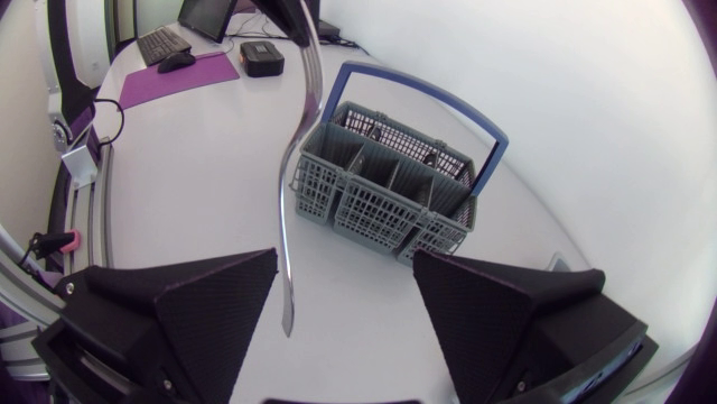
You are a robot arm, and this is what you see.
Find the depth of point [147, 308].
around 3.5 cm
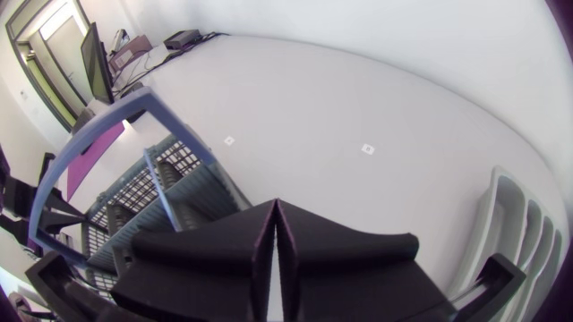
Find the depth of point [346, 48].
around 47.4 cm
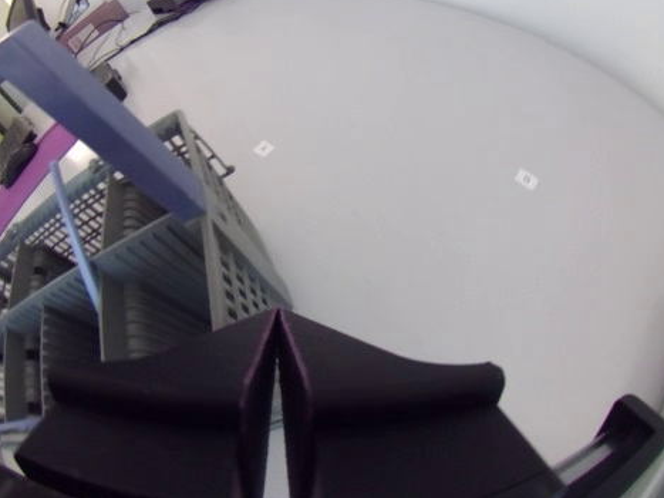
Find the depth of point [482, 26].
around 32.6 cm
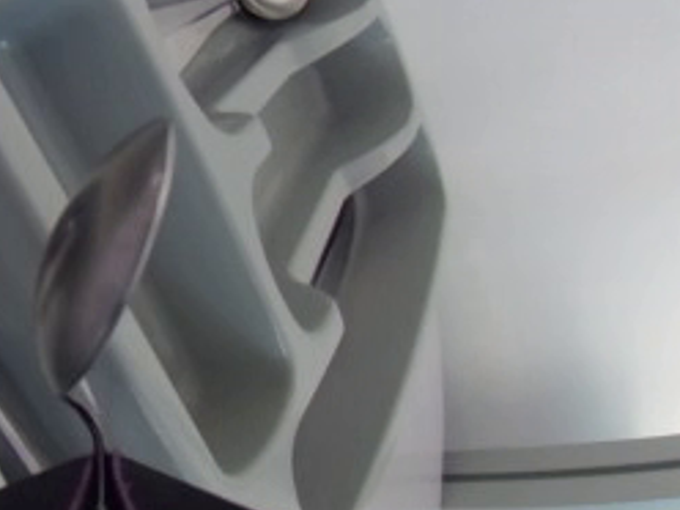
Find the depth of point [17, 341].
around 11.0 cm
